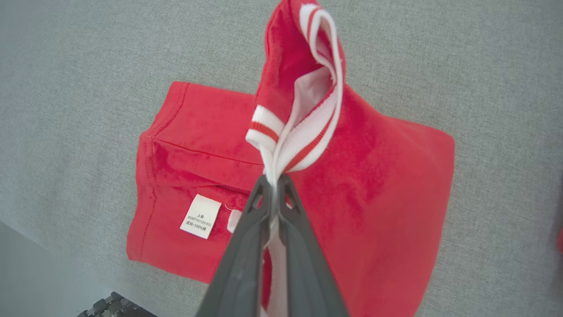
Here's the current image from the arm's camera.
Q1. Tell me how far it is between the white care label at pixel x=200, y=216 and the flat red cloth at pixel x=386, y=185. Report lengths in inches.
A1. 6.0 in

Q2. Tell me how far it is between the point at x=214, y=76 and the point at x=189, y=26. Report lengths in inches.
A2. 2.7 in

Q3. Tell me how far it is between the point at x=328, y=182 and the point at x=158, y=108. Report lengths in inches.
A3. 6.9 in

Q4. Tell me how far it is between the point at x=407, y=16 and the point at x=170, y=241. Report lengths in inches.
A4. 11.6 in

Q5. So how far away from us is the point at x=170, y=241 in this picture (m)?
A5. 0.186 m

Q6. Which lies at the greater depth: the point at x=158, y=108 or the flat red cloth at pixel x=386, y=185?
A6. The point at x=158, y=108

